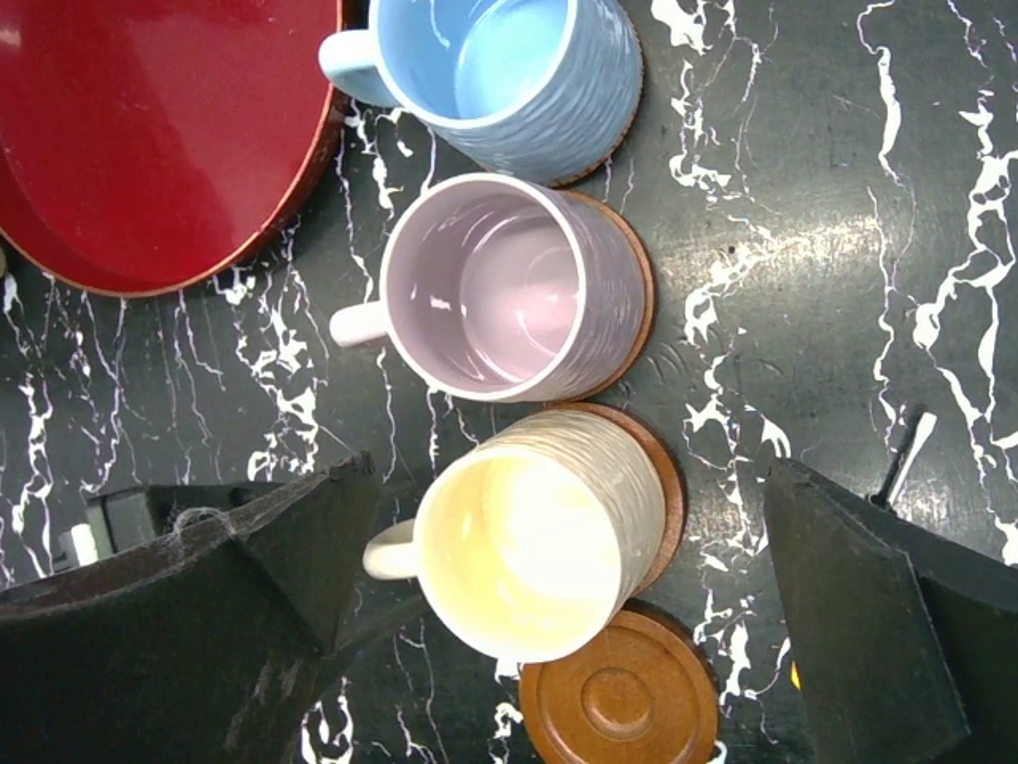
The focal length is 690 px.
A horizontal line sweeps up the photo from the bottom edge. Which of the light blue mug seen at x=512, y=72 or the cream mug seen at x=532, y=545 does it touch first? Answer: The cream mug.
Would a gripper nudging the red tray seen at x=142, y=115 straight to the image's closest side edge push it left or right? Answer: Left.
